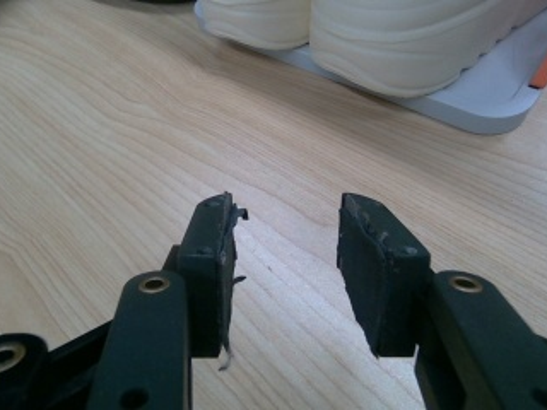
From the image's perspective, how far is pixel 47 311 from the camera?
0.578ft

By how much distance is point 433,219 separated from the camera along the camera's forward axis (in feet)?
0.579

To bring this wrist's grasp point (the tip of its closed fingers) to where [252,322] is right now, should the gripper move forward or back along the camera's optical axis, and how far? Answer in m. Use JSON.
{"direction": "forward", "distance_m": 0.049}

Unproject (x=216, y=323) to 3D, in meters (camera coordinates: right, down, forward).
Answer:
(-0.012, 0.024, 0.076)

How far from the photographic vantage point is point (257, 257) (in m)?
0.178

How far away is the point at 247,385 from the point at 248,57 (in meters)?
0.209

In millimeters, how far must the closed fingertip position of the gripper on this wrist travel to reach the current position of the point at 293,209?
77

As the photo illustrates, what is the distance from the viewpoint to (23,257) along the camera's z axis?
196 mm

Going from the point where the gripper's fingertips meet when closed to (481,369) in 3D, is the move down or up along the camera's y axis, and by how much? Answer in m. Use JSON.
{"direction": "down", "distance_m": 0.016}

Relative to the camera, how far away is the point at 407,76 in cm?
18.5

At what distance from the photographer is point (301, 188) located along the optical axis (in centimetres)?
19.6

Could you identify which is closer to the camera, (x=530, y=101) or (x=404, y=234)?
(x=404, y=234)

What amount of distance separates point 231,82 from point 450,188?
0.493 ft

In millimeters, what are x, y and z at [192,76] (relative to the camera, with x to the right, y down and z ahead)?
(-57, -91, 258)

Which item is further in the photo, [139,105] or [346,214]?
[139,105]

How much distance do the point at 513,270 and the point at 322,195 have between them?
3.48 inches

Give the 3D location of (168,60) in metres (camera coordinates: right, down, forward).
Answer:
(-0.078, -0.107, 0.272)

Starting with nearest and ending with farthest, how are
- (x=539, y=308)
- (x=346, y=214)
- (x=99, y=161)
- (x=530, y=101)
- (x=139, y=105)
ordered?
(x=346, y=214)
(x=539, y=308)
(x=530, y=101)
(x=99, y=161)
(x=139, y=105)

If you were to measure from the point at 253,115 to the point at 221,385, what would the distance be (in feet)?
0.496

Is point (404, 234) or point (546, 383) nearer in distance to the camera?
point (546, 383)

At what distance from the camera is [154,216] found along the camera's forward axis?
19.9 centimetres

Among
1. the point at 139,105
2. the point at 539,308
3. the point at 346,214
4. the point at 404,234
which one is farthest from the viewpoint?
the point at 139,105

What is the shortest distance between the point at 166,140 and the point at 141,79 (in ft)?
0.230

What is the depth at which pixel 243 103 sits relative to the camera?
236 mm

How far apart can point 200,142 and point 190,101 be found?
3.9 cm

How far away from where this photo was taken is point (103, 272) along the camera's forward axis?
0.184 metres

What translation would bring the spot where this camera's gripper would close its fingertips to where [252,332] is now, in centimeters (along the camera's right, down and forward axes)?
(-1.3, 4.8, 4.7)
